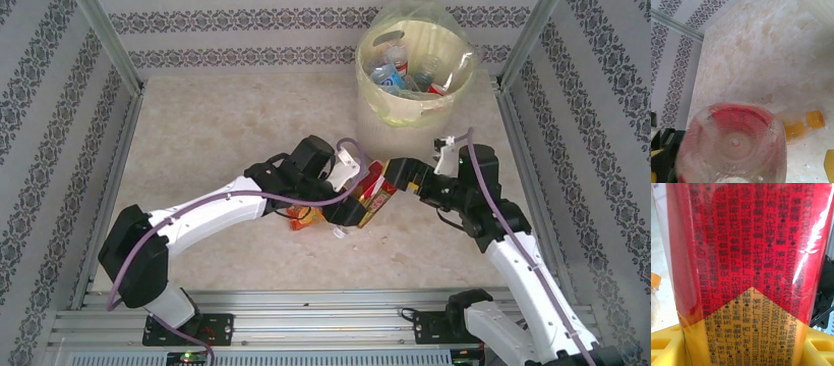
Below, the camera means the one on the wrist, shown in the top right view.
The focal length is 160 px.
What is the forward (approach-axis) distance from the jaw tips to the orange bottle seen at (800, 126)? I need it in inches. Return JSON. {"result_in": 7.1}
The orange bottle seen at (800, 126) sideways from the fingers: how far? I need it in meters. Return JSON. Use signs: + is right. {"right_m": 0.105}
